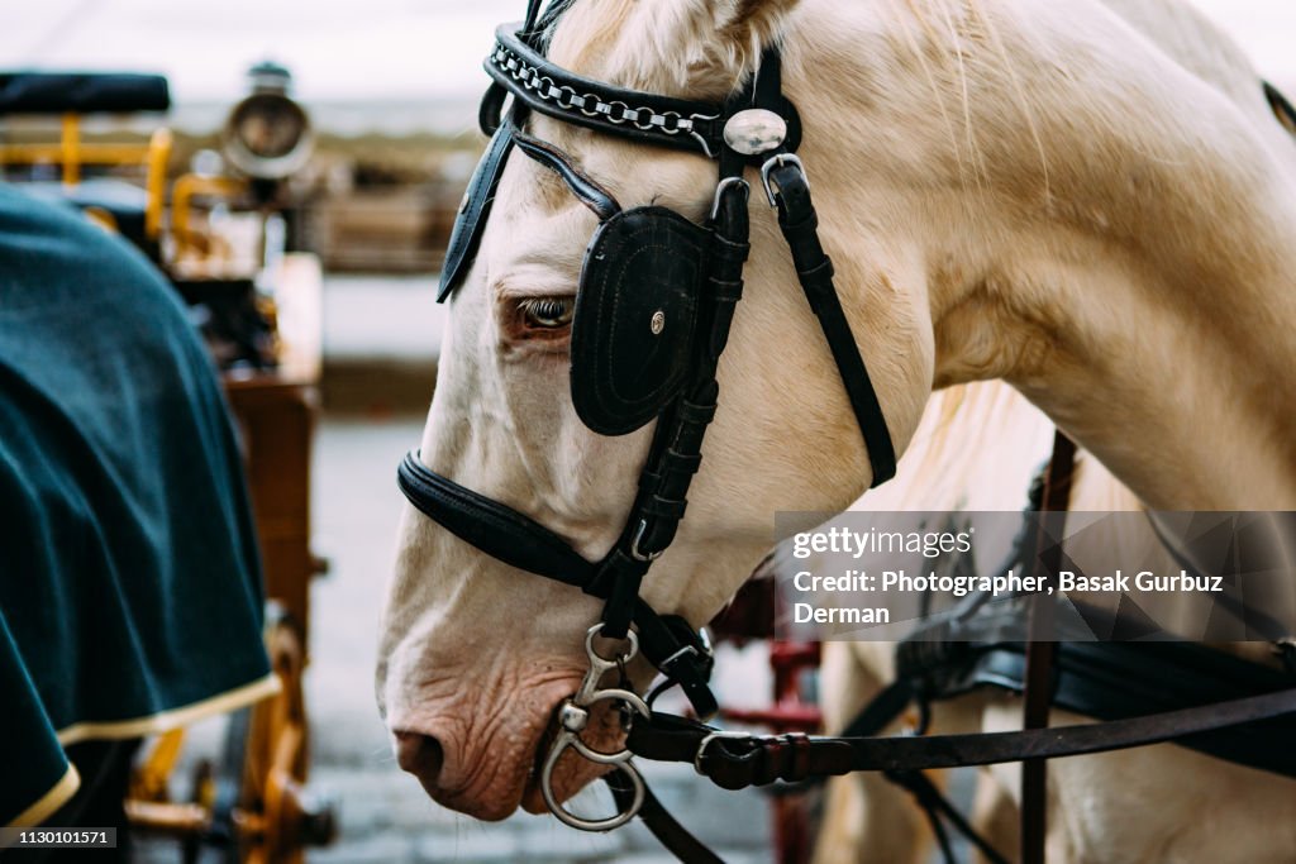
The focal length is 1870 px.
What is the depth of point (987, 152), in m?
1.34
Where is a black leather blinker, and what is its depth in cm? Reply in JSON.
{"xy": [637, 316], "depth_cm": 128.4}
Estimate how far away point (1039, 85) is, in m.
1.33
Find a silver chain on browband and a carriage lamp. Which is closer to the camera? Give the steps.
Silver chain on browband: pixel (596, 103), depth ≈ 130.7 cm
Carriage lamp: pixel (268, 128), depth ≈ 374.0 cm
Comparison: 130.7 < 374.0
Closer: silver chain on browband
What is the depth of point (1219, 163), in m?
1.35
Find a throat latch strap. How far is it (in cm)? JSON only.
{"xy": [828, 305], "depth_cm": 131.5}
